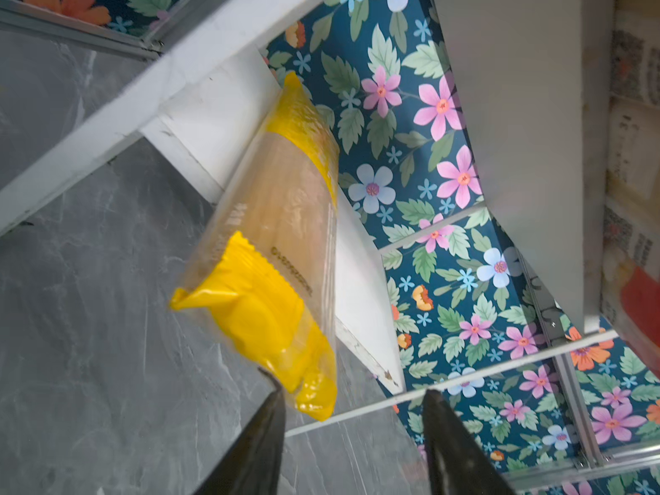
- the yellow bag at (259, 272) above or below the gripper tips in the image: Above.
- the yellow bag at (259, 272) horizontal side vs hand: Left.
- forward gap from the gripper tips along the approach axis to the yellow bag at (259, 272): 1.8 cm.
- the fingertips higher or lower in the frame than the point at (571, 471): Higher.
